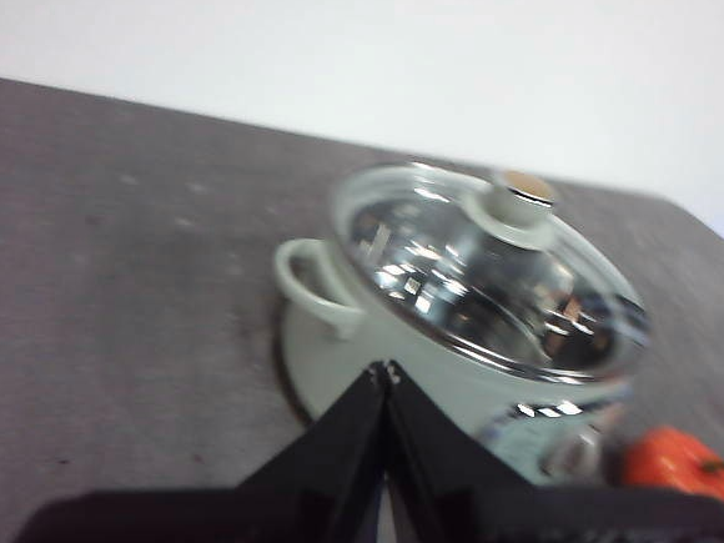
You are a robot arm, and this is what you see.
> Tell me the distance from the viewpoint to point x=619, y=254. No need to be exact. Don't use digits.
eight hundred twenty-five millimetres
> I need to know if point x=446, y=76 is closer than 400 millimetres to the camera. Return a boolean.
false
> Tell me how far into the scene point x=534, y=6 sits, measured from the camera. No need to be exact. Don't use digits.
eight hundred twenty-five millimetres
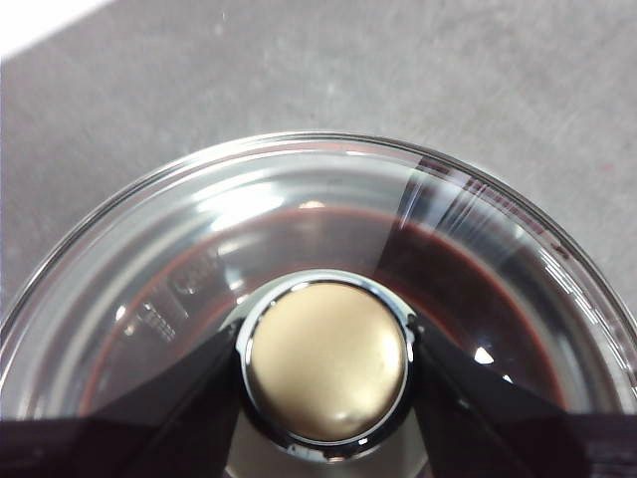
> Tell me the distance from the viewpoint to point x=195, y=431. No need to be exact. Don't use digits.
eighty-eight millimetres
> I need to know if point x=567, y=64 is closer than 320 millimetres to the camera. Return a boolean.
false
> Tell me how far into the scene point x=322, y=456 sits, measured from the camera. No need to be exact. Don't use digits.
one hundred millimetres
